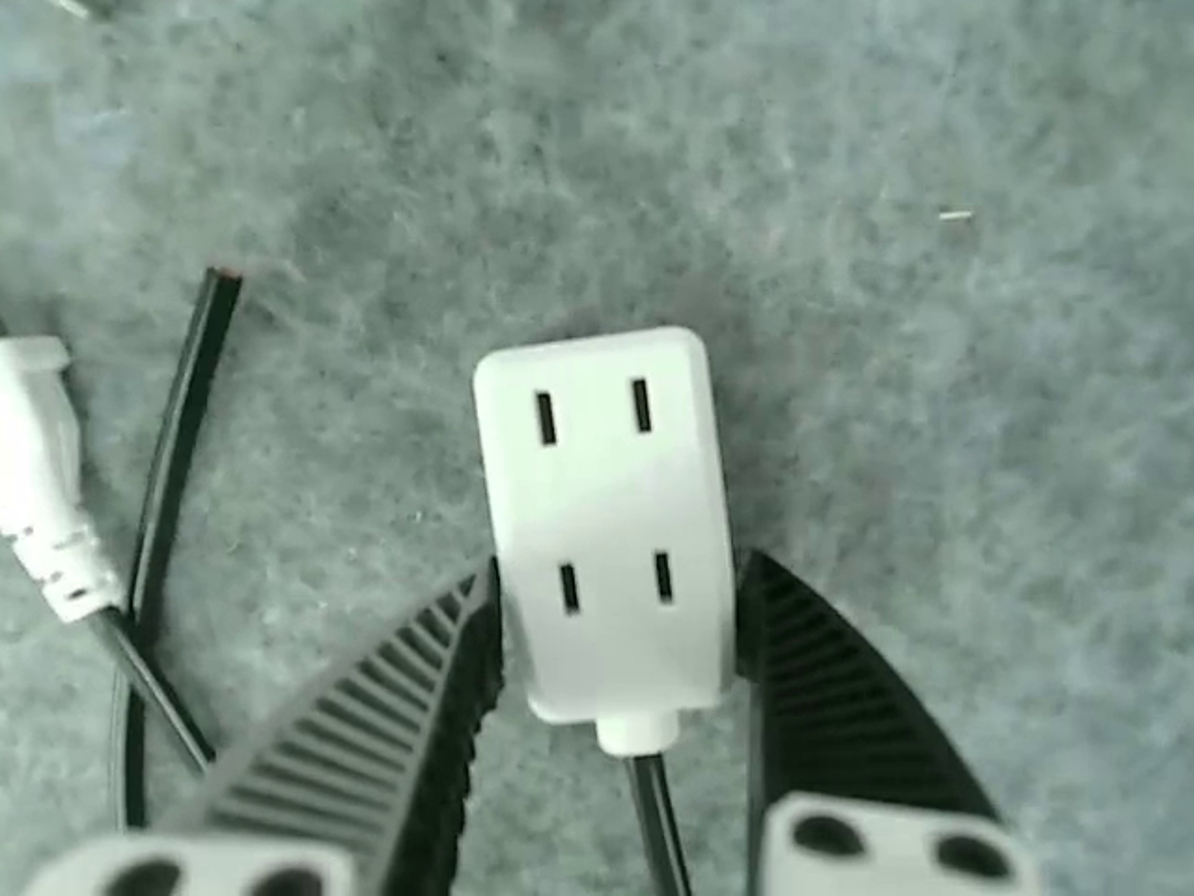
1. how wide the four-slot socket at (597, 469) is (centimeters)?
roughly 2.9 centimetres
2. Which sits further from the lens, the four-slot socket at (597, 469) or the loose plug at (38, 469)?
the loose plug
